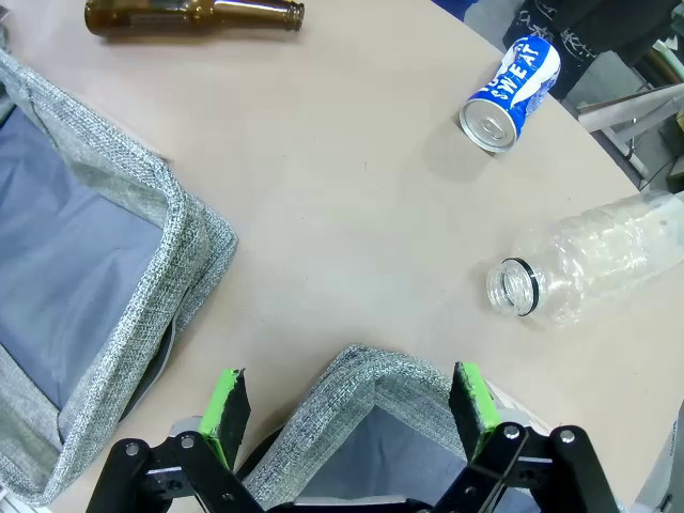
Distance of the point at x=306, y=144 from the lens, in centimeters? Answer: 28.2
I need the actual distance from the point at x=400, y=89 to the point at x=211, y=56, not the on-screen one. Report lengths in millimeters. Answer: 165
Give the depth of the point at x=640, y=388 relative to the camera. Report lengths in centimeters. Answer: 29.9
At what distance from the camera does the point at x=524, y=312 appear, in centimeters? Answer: 27.3
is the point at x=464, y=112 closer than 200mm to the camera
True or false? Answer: false
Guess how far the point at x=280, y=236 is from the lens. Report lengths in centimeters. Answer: 26.8
